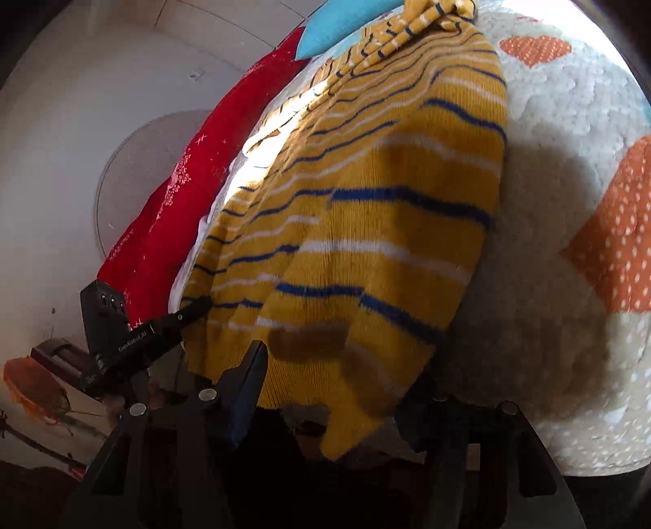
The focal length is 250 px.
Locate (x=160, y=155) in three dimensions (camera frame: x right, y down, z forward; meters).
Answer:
(-1.043, -0.812, 1.222)

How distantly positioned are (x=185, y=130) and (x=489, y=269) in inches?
76.99

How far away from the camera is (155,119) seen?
1190 millimetres

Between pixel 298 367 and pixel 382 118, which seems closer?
pixel 298 367

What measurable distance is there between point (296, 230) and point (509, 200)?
0.118 m

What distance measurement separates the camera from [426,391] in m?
0.077

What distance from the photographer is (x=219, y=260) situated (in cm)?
28.0

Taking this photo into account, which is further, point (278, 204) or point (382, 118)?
point (278, 204)

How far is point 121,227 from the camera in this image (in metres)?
1.043

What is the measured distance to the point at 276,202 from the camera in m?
0.189

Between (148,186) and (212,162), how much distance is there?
0.952 m

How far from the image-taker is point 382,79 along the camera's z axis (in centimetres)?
15.2

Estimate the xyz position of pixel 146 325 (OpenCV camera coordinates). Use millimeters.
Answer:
(-158, 41, 184)

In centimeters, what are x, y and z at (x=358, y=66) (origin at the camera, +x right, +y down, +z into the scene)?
(4.0, -22.6, 19.0)

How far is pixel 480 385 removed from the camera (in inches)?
2.90

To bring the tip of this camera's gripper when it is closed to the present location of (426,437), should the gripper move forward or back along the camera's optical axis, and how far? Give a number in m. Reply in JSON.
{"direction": "back", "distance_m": 0.071}

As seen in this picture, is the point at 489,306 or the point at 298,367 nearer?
the point at 489,306

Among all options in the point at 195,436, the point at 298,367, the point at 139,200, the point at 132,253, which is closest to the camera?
the point at 195,436

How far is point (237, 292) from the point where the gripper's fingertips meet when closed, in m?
0.106

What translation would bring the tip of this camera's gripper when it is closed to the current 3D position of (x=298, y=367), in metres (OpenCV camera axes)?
(-0.012, 0.003, -0.021)

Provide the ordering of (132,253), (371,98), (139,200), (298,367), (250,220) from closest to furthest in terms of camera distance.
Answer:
(298,367) < (371,98) < (250,220) < (132,253) < (139,200)

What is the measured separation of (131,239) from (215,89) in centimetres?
165.2

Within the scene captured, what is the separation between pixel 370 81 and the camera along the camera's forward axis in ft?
0.544

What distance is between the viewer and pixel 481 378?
0.073 m

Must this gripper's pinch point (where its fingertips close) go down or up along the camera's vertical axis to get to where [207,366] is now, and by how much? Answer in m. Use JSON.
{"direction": "down", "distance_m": 0.047}

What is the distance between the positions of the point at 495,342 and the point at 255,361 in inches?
3.56

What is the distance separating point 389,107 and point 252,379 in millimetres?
169
